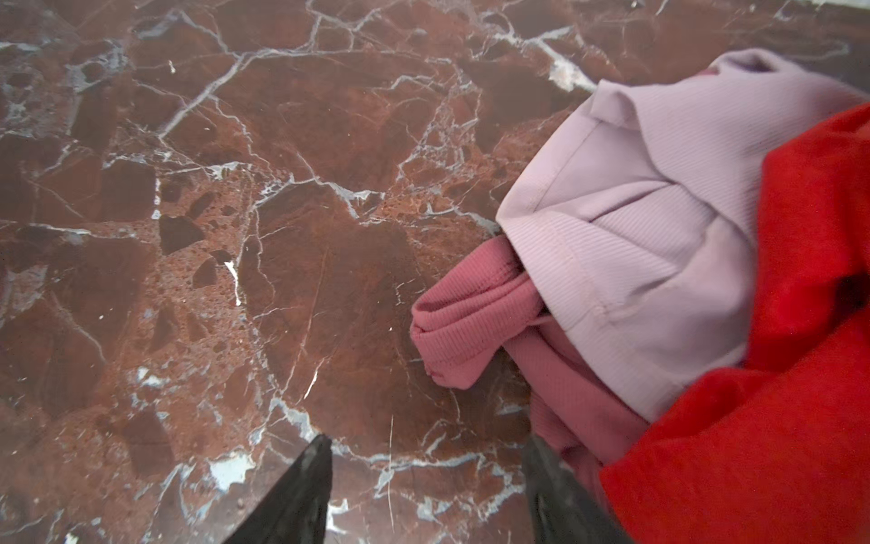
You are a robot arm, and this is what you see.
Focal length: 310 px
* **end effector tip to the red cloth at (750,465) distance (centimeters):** 10
